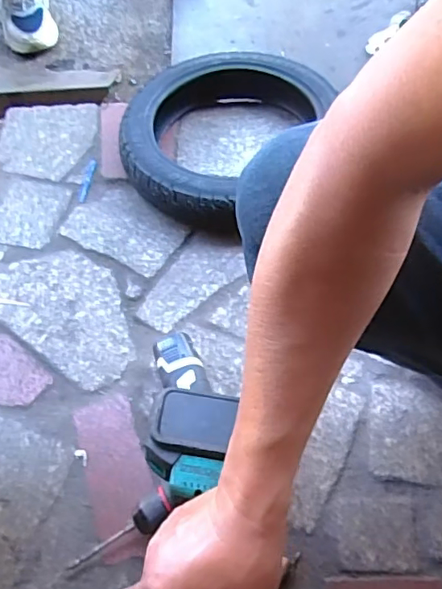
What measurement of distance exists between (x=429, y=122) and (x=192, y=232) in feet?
1.87

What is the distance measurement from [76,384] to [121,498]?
0.16 m

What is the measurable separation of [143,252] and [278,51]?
60.4 cm

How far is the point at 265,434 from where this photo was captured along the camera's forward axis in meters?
0.31

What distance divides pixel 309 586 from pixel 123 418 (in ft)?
0.91

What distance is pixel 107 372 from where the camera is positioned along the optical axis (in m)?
0.68

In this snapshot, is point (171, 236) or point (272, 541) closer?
point (272, 541)

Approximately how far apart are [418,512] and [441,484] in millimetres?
42

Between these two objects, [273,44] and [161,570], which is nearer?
[161,570]

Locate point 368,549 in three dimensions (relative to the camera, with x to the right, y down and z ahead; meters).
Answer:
(0.153, 0.265, 0.545)

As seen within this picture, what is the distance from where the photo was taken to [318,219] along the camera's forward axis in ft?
0.90

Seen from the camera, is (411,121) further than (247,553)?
No

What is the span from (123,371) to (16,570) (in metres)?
0.25

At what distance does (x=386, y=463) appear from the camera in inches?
23.37

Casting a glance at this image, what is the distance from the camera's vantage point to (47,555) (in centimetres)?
56.1

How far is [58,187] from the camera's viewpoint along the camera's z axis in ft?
2.82

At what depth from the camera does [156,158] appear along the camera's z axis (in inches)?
30.75

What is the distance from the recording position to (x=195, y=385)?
23.95 inches

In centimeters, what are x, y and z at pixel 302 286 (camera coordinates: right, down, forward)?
(4.4, -0.4, 28.7)

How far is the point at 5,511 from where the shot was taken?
0.59 metres

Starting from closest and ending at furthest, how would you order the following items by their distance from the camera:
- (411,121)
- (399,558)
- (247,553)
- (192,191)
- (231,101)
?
(411,121) → (247,553) → (399,558) → (192,191) → (231,101)

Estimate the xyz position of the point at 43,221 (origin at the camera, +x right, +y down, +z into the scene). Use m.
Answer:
(-0.272, -0.111, 0.822)

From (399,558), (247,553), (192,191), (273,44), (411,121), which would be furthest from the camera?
(273,44)
